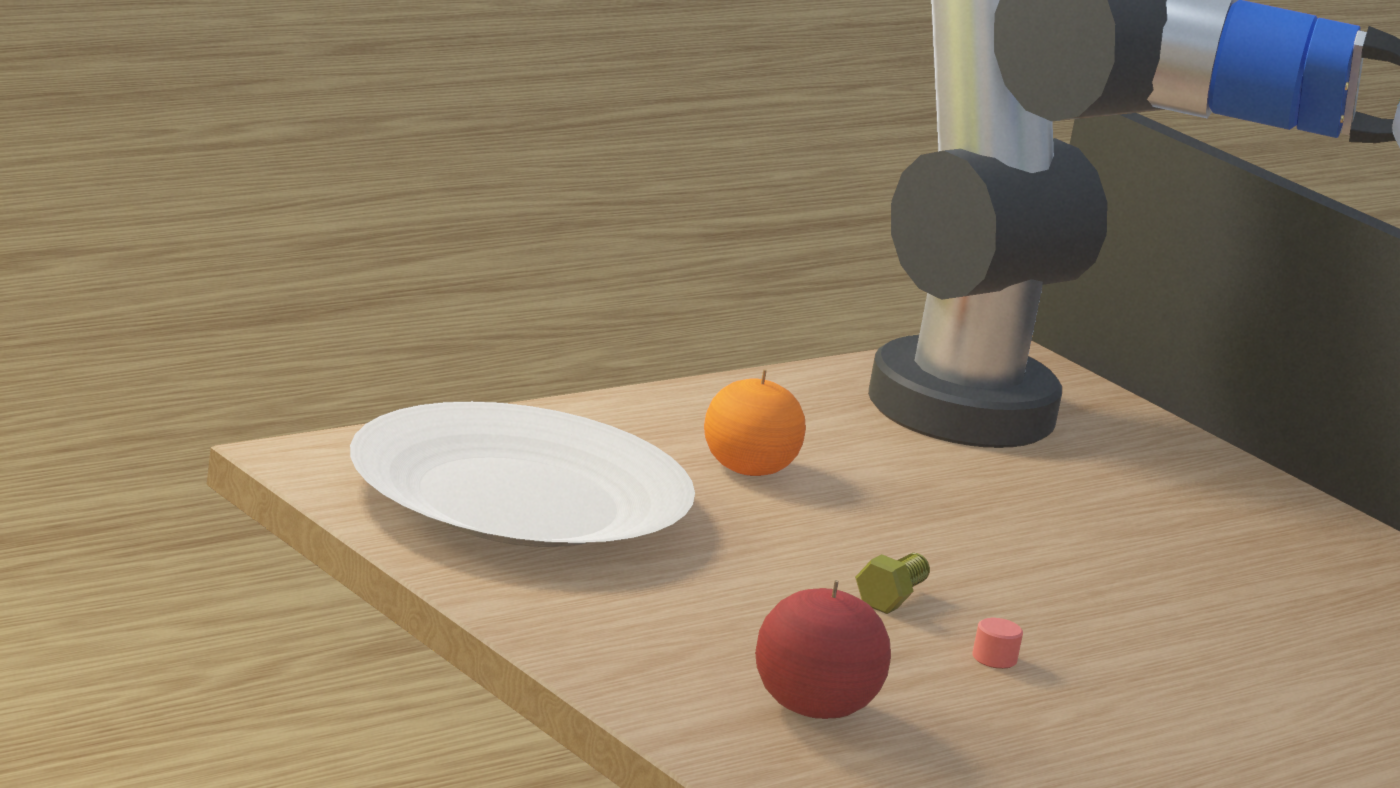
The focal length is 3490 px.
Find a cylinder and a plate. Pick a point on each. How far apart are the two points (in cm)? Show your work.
Cylinder: at (997, 643), depth ≈ 212.6 cm
Plate: at (522, 473), depth ≈ 229.3 cm
Gap in the image plane ≈ 31.4 cm
Depth gap = 229.3 - 212.6 = 16.7 cm
Distance = sqrt(gap in the image plane^2 + depth gap^2) = sqrt(31.4^2 + 16.7^2) = 35.6 cm
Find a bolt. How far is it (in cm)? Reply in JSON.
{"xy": [891, 580], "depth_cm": 217.3}
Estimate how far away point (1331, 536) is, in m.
2.425
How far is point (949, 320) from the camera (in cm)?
248.1
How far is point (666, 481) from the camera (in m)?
2.280
